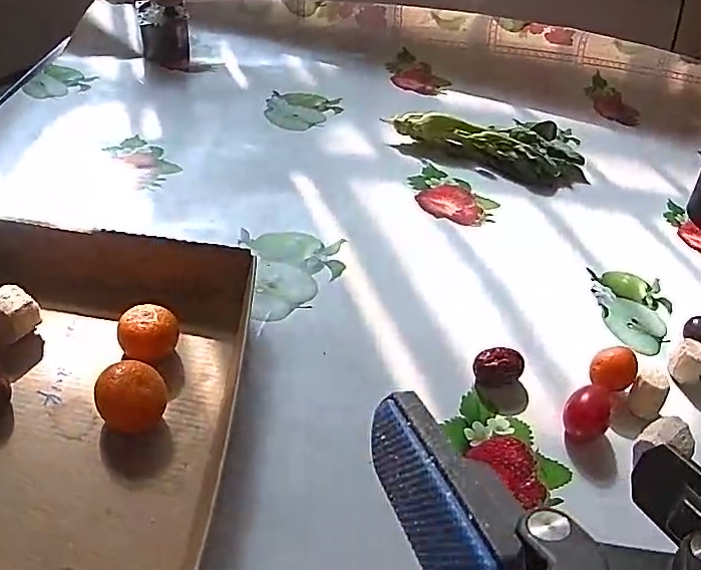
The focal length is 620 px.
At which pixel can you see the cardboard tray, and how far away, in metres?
[31, 568], 0.220 metres

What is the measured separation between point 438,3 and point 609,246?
98.0 cm

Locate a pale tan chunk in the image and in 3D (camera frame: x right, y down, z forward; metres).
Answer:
(11, 314), at (-0.180, 0.019, 0.295)

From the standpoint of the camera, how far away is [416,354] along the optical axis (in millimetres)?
365

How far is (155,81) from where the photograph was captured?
0.62m

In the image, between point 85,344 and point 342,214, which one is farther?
point 342,214

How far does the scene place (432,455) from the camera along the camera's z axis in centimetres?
9.5

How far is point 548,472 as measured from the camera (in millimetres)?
314

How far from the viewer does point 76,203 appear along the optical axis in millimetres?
430

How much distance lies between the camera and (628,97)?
73.2 cm

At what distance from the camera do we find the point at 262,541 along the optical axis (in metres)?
0.26

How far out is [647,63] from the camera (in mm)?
719

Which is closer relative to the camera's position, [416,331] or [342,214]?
[416,331]

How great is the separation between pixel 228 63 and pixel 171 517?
554mm

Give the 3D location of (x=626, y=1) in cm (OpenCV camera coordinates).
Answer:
(71.7, -63.8, 128.4)

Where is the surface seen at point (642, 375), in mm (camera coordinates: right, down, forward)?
(183, 57, 347)

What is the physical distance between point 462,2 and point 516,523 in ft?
4.54

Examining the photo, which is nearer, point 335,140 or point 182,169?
point 182,169

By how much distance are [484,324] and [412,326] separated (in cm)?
5.0
